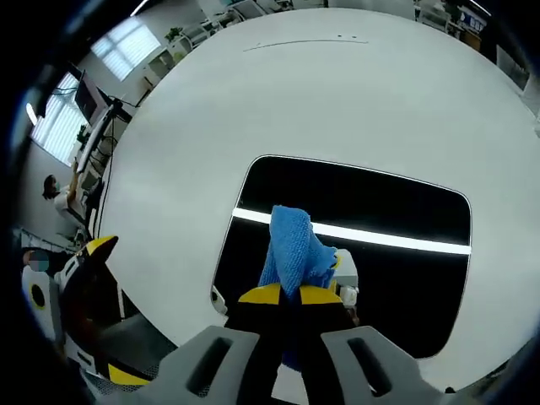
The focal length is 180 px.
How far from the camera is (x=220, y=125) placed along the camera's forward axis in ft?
0.73

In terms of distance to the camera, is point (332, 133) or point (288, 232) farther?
point (332, 133)

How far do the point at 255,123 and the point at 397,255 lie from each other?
20.8 cm

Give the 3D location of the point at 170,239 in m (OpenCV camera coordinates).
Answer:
(-0.130, 0.041, 0.182)

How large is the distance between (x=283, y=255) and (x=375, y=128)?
16.1cm

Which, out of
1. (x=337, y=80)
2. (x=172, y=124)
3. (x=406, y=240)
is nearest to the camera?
(x=406, y=240)

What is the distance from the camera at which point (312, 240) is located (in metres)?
0.12

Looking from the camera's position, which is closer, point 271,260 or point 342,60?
point 271,260

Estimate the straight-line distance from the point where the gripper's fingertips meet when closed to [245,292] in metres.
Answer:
0.05

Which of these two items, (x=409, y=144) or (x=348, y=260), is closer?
(x=348, y=260)

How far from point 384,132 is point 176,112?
36.4cm

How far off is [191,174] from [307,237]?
171mm

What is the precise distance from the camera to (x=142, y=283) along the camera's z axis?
0.18 m

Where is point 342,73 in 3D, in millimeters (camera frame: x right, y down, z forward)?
(95, -198, 201)

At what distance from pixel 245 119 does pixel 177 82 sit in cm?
39.5

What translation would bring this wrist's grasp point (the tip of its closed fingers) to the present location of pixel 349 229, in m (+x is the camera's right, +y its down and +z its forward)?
(0.044, -0.036, 0.003)

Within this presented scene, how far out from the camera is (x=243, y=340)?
0.05 m

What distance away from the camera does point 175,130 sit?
0.842 ft

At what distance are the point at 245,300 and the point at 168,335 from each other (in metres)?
0.18

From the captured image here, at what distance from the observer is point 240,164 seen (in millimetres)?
187

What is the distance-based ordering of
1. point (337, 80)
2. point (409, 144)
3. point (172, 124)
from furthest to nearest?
point (172, 124), point (337, 80), point (409, 144)

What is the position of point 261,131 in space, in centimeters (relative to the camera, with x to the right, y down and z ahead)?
(-2.1, -8.7, 19.6)

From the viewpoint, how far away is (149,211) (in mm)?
210

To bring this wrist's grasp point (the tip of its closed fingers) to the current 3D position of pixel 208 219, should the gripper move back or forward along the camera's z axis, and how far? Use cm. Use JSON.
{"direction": "forward", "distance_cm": 4.8}

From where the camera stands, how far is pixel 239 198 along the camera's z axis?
16.8cm

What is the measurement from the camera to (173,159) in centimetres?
22.8

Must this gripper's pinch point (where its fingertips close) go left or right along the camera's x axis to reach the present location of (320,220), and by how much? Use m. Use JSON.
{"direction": "right", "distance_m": 0.022}
